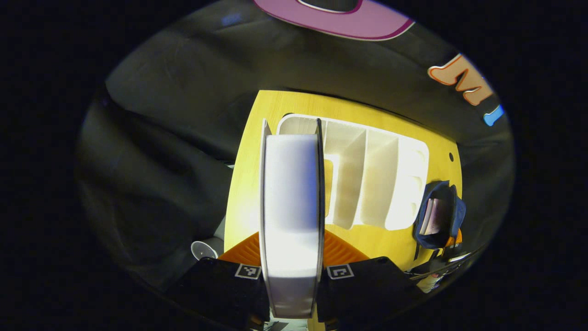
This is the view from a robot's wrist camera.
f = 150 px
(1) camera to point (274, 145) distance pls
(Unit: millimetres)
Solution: Approximately 98 millimetres.
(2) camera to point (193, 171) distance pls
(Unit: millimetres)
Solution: Approximately 549 millimetres.
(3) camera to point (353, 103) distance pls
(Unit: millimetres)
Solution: Approximately 476 millimetres.
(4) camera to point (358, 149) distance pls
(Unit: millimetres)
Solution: Approximately 298 millimetres.
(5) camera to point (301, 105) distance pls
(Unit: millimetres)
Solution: Approximately 464 millimetres.
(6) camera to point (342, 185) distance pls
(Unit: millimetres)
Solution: Approximately 376 millimetres.
